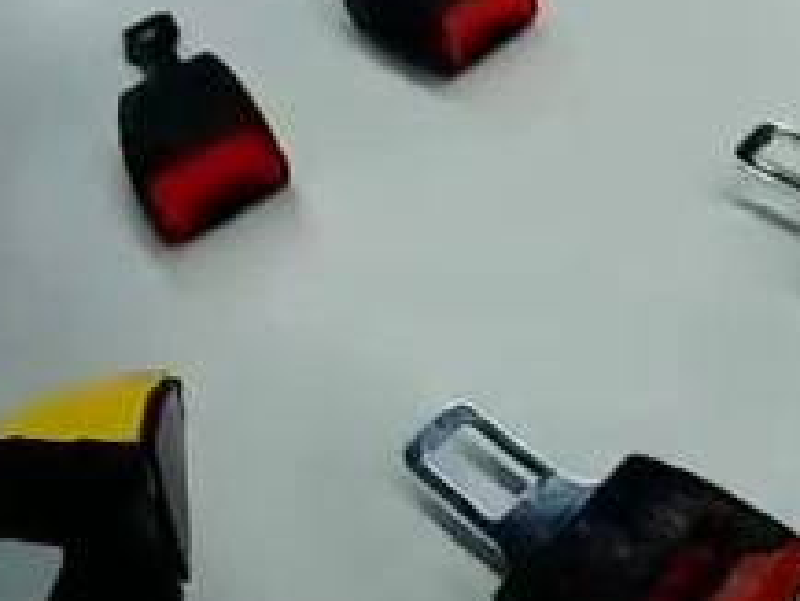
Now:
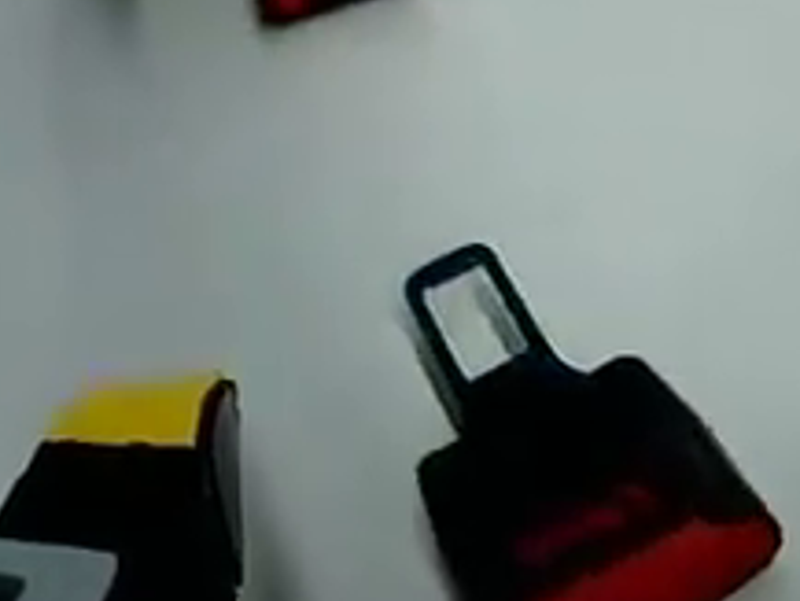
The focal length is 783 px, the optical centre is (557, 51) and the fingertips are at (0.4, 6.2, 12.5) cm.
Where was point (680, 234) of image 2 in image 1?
[621, 349]
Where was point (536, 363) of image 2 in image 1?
[551, 488]
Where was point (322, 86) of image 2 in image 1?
[240, 295]
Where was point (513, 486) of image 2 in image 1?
[585, 586]
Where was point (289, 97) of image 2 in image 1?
[212, 311]
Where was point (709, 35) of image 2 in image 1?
[580, 176]
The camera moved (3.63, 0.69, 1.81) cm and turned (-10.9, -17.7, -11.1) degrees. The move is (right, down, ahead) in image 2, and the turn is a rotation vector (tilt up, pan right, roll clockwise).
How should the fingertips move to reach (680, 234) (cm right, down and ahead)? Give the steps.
In image 1: (621, 349)
Lens distortion: large, but it mostly cancels out here
Corrected for the turn = (621, 349) rotated by (10.9, 17.7, 11.1) degrees = (820, 232)
Disparity in x = 820 − 680 = 140 px
Pixels from centre = 820 − 557 = 263 px
Depth = (focal length × move right − pixels from centre × move ahead) ÷ disparity = (783 × 3.63 − 263 × 1.81) ÷ 140 = (2842.29 − 476.03) ÷ 140 = 2366.26 ÷ 140 = 16.9 cm
Right of the camera ≈ 2.7 cm
Down from the camera ≈ 4.1 cm
From the fingertips = (right, down, depth) − fingertips = (2.7, 4.1, 16.9) − (0.4, 6.2, 12.5) = (2.3, -2.1, 4.4) cm
Would the fingertips close on that exact spot? no
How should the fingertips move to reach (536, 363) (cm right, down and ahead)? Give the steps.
In image 1: (551, 488)
Lens distortion: large, but it mostly cancels out here
Corrected for the turn = (551, 488) rotated by (10.9, 17.7, 11.1) degrees = (722, 333)
Disparity in x = 722 − 536 = 186 px
Pixels from centre = 722 − 557 = 165 px
Depth = (focal length × move right − pixels from centre × move ahead) ÷ disparity = (783 × 3.63 − 165 × 1.81) ÷ 186 = (2842.29 − 298.65) ÷ 186 = 2543.64 ÷ 186 = 13.7 cm
Right of the camera ≈ -0.4 cm
Down from the camera ≈ 5.8 cm
From the fingertips = (right, down, depth) − fingertips = (-0.4, 5.8, 13.7) − (0.4, 6.2, 12.5) = (-0.8, -0.4, 1.2) cm
Would the fingertips close on that exact spot? maybe
